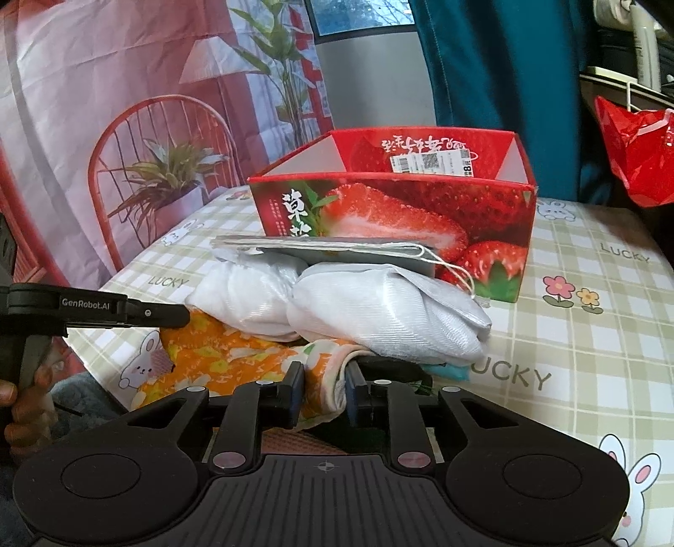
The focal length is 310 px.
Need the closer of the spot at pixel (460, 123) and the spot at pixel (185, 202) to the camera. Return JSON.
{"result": "spot at pixel (460, 123)"}

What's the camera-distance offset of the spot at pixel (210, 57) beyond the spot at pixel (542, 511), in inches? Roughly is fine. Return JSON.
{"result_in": 22}

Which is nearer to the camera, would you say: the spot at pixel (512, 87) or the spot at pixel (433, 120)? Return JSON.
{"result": "spot at pixel (512, 87)"}

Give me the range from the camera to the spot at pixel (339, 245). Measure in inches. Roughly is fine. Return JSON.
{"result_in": 8}

